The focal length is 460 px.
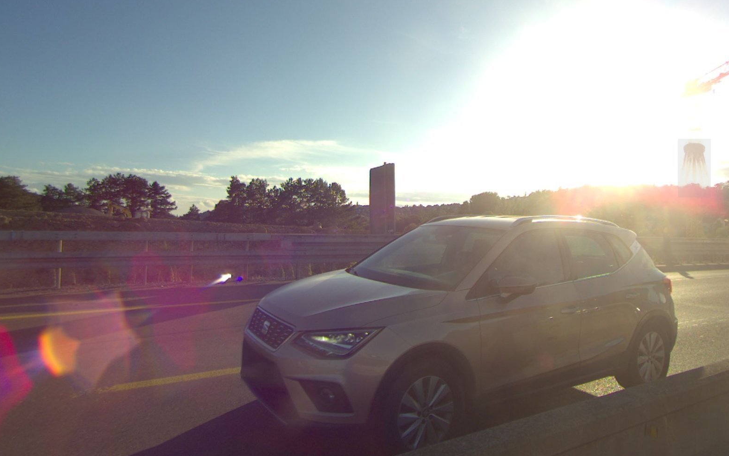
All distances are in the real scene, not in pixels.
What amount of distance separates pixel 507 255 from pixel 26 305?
7184 mm

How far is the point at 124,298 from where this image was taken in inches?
308

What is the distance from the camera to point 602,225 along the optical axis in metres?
4.20

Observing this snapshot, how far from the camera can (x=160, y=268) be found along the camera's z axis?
1581 centimetres

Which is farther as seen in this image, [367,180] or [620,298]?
[367,180]

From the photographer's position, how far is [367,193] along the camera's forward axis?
14.3 meters

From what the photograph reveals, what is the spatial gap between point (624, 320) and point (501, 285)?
4.35 feet

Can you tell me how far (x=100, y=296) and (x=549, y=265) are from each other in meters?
7.54

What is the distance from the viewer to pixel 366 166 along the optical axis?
1434cm

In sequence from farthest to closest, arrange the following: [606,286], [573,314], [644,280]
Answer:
[644,280] > [606,286] > [573,314]

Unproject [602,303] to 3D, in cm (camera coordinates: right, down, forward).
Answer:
(194, 59, 380)

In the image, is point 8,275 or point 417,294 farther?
point 8,275

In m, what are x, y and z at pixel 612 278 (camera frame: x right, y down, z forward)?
(2.11, 0.41, 3.97)

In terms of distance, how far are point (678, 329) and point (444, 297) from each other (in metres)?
2.79

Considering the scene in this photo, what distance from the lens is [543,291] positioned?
11.4 ft

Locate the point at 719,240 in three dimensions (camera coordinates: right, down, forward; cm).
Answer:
(1720, 54, 2256)

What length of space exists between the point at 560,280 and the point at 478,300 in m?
0.71

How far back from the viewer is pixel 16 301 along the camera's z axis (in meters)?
7.38

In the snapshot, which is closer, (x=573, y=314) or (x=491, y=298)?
(x=491, y=298)

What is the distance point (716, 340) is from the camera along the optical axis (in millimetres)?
6004

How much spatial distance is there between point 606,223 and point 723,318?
16.1 feet

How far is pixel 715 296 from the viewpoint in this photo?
9636 millimetres

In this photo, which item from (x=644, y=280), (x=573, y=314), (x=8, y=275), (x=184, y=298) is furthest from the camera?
(x=8, y=275)
